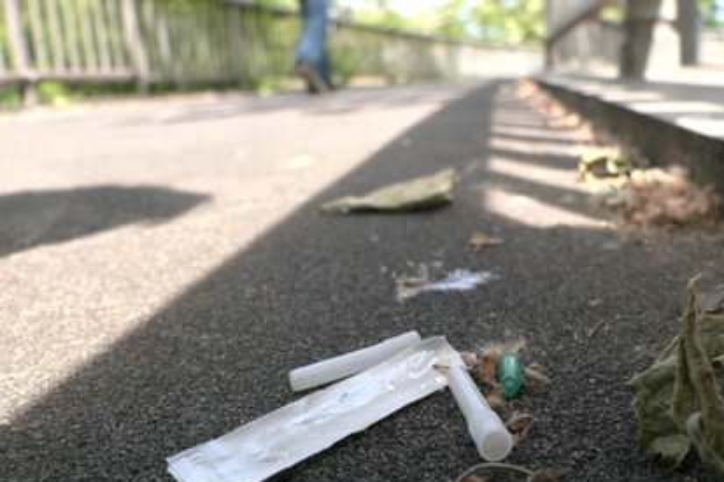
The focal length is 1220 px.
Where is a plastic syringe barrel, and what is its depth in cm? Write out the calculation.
Location: (349, 361)
Edges: (290, 384), (419, 337)
Size in pixels = √((419 − 290)² + (384 − 337)²) = 137 px
Actual size ≈ 4.2 cm
Distance = focal length × actual size / size in pixels = 1220 × 4.2 / 137 = 37.4 cm
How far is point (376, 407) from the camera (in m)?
0.351
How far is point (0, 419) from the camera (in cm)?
35.3
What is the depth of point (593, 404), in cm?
34.8
